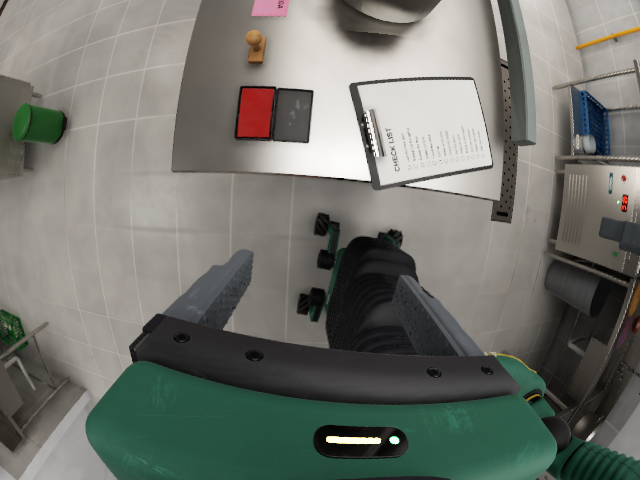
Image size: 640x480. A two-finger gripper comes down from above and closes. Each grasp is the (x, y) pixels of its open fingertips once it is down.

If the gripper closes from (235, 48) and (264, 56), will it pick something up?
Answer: No

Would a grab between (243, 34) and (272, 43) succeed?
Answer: Yes

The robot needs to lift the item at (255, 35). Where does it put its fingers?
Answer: [[242, 47], [268, 39]]

